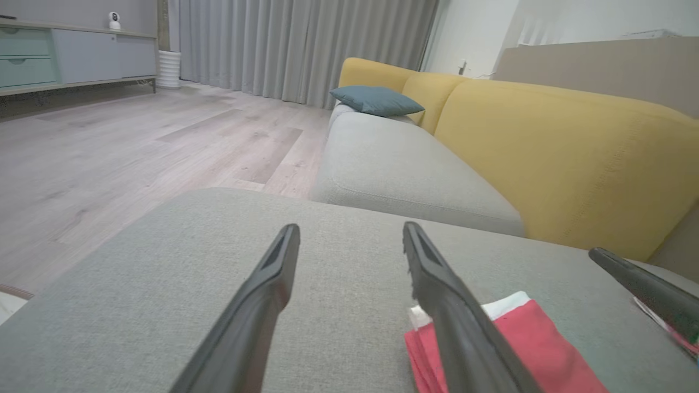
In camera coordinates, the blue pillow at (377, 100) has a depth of 164cm.
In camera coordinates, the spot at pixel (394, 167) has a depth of 74cm.
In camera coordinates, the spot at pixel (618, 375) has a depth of 25cm.
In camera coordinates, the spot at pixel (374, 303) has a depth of 27cm.
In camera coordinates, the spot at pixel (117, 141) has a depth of 137cm.
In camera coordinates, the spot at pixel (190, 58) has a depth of 331cm.
